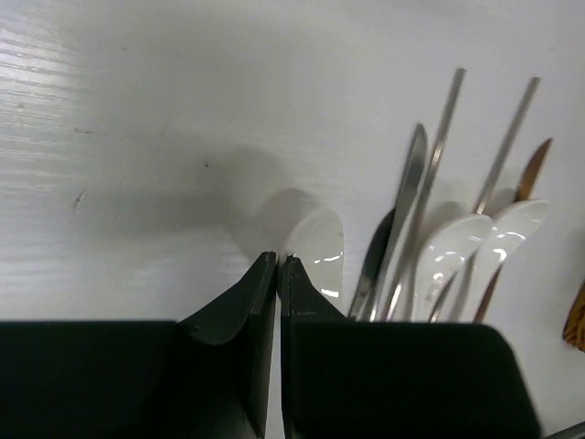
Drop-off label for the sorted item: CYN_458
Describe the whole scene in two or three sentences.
A black gripper is at the bottom of the view, with a white spoon between its fingers, above a pale tabletop. To the right lie more utensils, including white spoons, thin metallic sticks and a brown stick-like piece. Part of a brown, textured object shows at the right edge.
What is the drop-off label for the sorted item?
The drop-off label is CYN_458.
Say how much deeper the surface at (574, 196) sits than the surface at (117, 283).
Roughly 0.126 metres
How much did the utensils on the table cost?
I can't tell their price from the photo.
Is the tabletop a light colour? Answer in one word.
Yes
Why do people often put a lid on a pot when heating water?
A lid keeps heat and steam in, so the water boils sooner.
